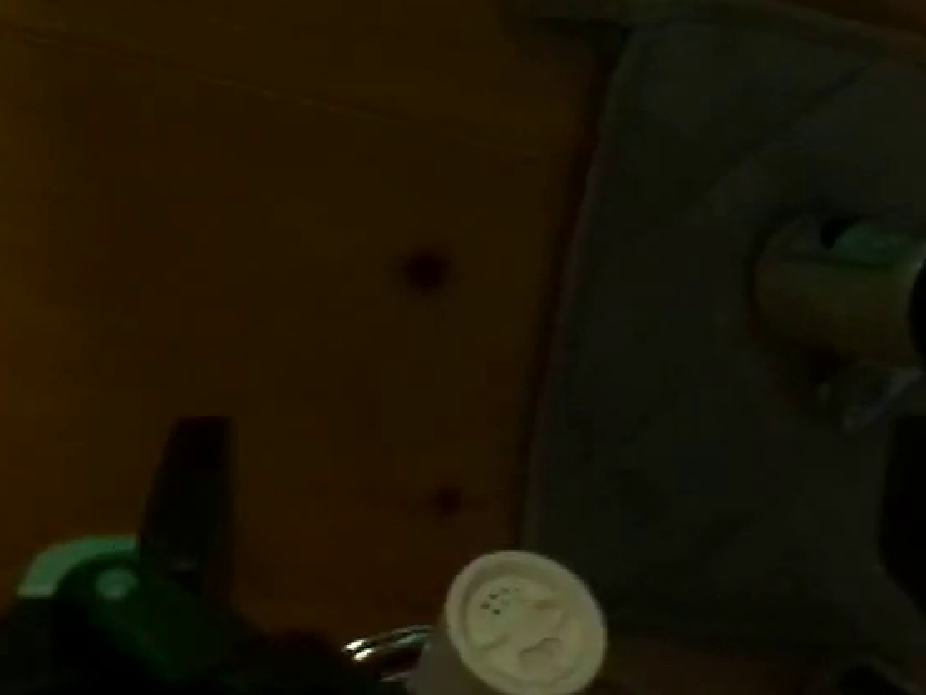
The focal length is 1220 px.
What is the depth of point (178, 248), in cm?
35.8
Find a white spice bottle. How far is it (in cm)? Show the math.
Location: (526, 625)
Edge pixels: (441, 607), (590, 684)
Size in pixels = √((590 − 441)² + (684 − 607)²) = 168 px
Actual size ≈ 4.0 cm
Depth = focal length × actual size ÷ size in pixels = 1220 × 4.0 ÷ 168 = 29.0 cm
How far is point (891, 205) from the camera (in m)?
0.412
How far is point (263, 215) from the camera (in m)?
0.363
